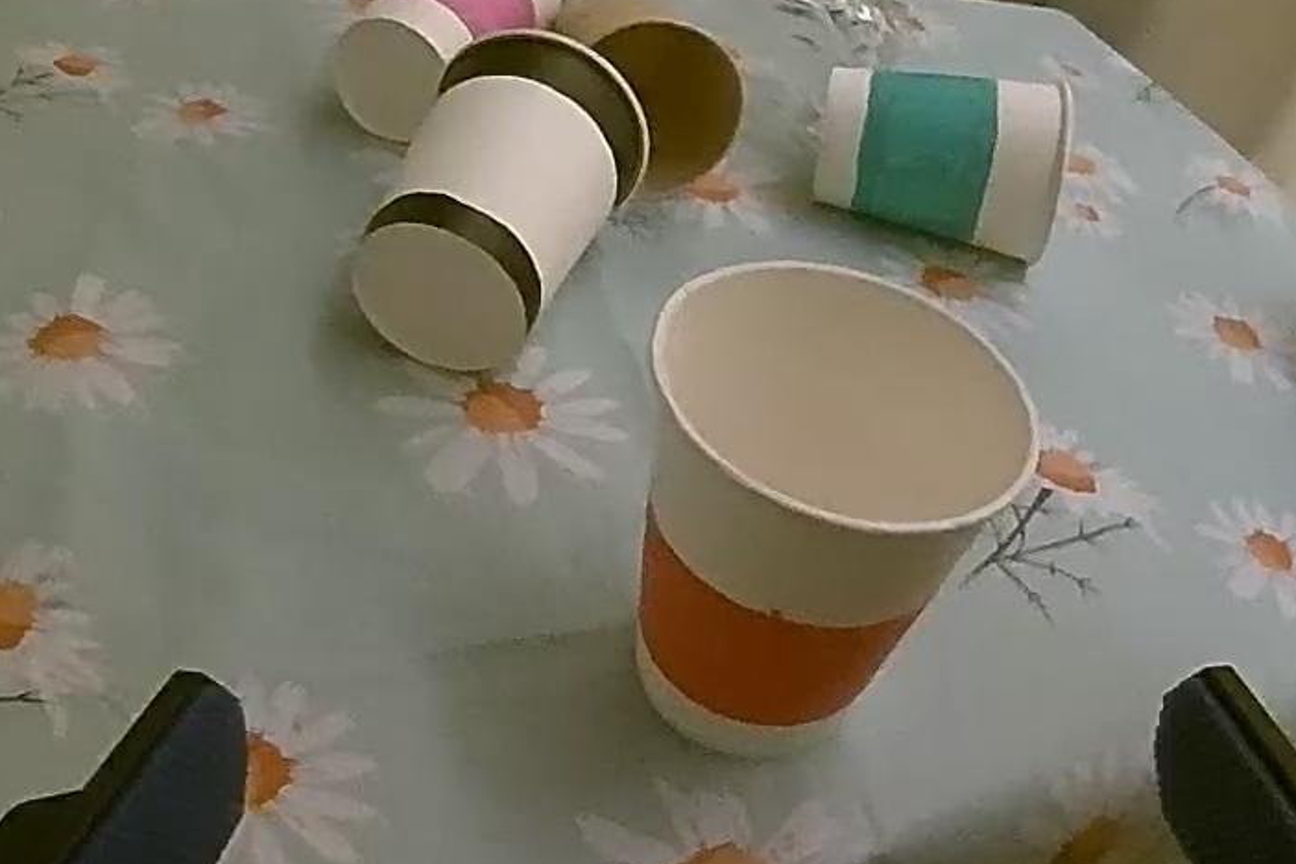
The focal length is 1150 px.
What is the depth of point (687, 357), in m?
0.217
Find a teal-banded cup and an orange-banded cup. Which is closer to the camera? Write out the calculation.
Teal-banded cup: at (924, 150), depth ~ 41.0 cm
Orange-banded cup: at (842, 434), depth ~ 22.7 cm
Compare the depths: 22.7 < 41.0
Answer: orange-banded cup
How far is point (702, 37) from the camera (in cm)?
39.6
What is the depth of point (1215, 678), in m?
0.103
